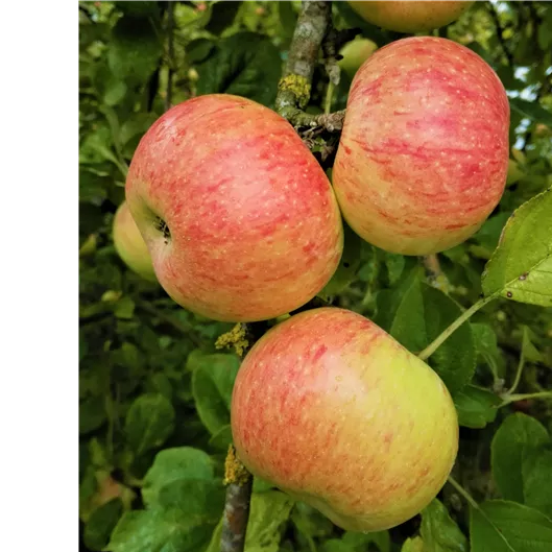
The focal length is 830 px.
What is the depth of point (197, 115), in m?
0.26
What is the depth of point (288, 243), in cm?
25.1
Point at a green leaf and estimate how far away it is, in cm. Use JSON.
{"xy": [537, 249], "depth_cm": 28.1}
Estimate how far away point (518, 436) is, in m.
0.34
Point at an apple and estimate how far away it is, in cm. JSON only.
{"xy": [234, 210], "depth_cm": 24.8}
